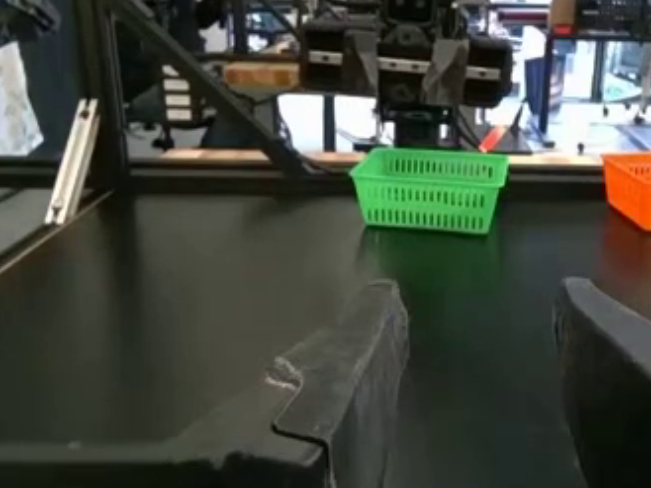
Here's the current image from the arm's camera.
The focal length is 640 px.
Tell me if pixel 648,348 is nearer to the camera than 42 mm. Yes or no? No.
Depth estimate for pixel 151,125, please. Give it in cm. About 204.6 cm.
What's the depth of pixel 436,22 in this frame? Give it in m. About 0.540 m.
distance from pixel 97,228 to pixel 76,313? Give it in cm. About 17.7 cm.
